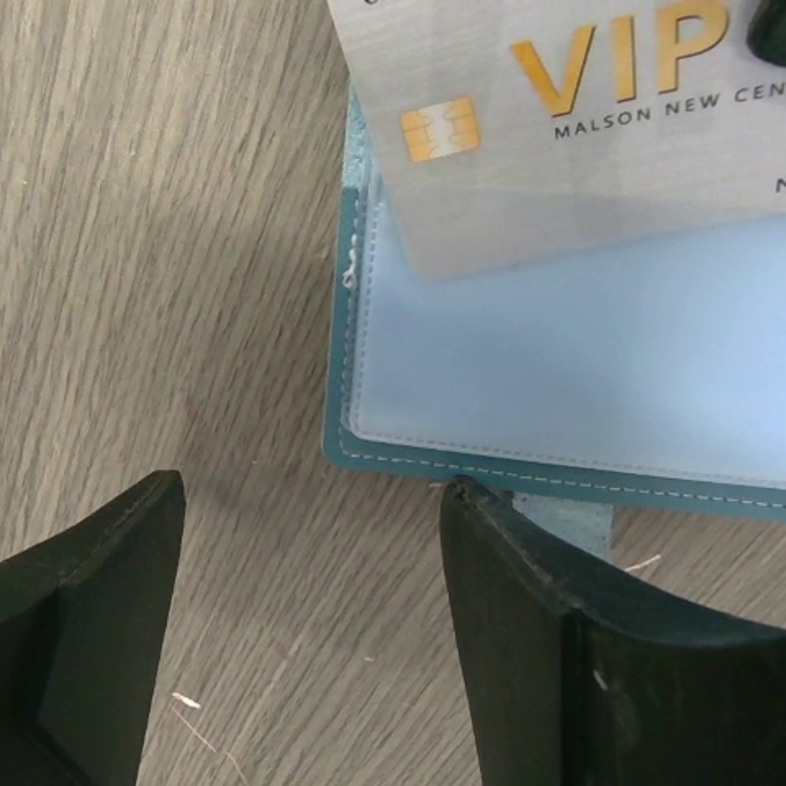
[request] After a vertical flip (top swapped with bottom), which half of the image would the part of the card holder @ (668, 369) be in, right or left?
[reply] right
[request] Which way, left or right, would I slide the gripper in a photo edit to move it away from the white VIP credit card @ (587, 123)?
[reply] left
